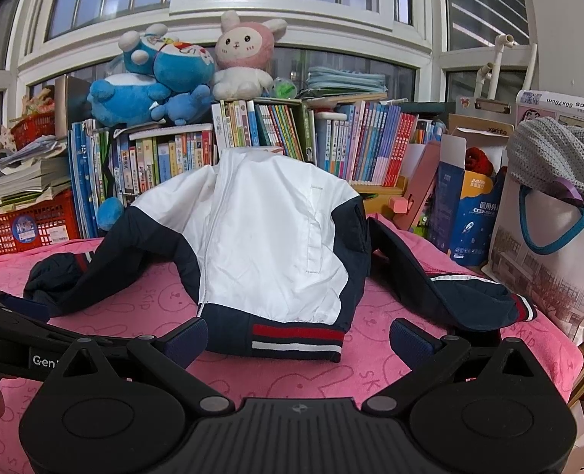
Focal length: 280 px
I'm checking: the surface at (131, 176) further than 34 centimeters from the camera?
yes

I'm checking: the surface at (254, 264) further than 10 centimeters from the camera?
yes

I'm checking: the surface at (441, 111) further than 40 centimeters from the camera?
yes

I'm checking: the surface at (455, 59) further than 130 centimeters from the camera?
no

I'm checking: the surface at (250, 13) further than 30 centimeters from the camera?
yes

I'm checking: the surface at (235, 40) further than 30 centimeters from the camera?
yes

